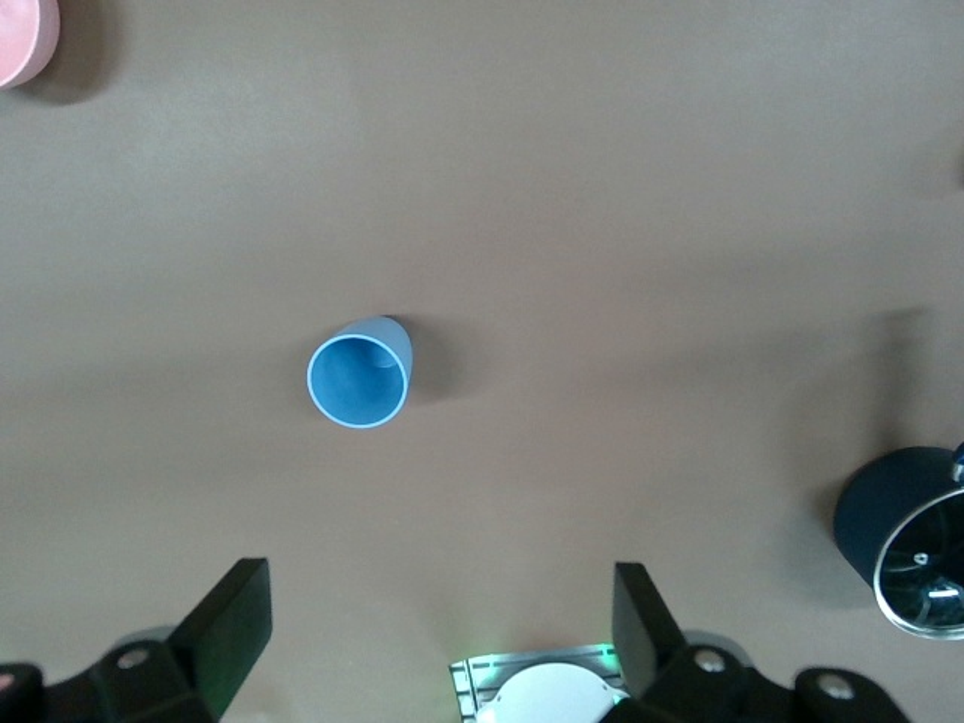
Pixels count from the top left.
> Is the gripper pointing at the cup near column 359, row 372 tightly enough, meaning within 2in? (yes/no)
no
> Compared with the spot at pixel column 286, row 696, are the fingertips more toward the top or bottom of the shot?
top
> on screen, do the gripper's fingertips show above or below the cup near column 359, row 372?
below
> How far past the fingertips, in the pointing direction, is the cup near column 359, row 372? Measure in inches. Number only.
14.4
